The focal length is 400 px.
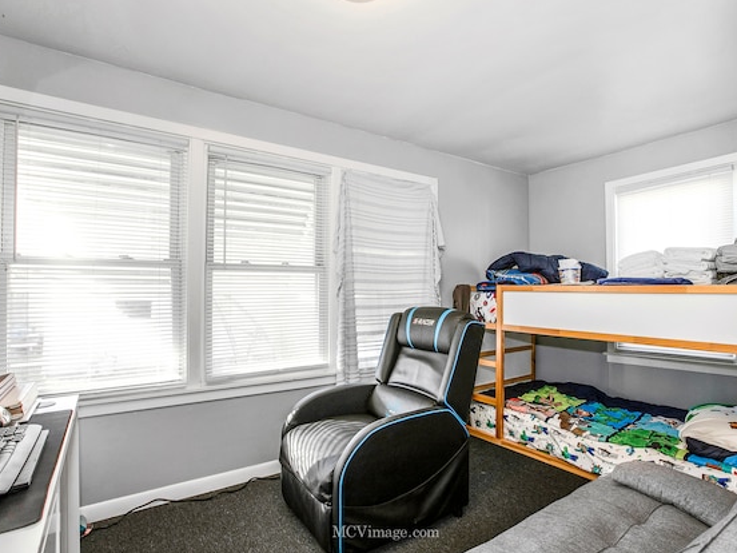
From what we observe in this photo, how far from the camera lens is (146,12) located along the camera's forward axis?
5.98 ft

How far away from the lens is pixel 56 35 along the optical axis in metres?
2.00

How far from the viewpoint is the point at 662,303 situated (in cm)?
227

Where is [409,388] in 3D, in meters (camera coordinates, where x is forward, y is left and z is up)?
(2.41, -0.25, -0.68)

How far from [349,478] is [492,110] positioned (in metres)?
2.45

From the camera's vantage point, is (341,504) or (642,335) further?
(642,335)

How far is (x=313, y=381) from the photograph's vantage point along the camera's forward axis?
9.39ft

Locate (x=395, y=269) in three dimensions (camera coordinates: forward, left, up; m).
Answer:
(3.22, -0.23, 0.06)

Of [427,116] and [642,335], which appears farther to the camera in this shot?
[427,116]

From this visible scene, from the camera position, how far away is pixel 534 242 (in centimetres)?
414

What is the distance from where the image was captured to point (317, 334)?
115 inches

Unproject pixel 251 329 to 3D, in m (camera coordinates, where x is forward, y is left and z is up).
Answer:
(2.66, 0.77, -0.35)

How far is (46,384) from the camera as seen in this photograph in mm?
2114

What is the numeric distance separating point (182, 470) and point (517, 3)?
9.78 ft

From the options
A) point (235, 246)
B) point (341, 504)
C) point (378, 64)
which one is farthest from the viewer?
point (235, 246)

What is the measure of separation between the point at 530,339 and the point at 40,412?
146 inches

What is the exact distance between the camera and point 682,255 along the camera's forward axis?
2423 mm

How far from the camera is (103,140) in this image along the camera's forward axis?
2.25 metres

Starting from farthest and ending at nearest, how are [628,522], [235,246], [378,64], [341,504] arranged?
1. [235,246]
2. [378,64]
3. [341,504]
4. [628,522]

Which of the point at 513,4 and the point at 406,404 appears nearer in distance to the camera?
the point at 513,4

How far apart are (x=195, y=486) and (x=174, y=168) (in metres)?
1.90

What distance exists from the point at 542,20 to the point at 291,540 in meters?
2.72

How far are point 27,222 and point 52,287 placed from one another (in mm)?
347
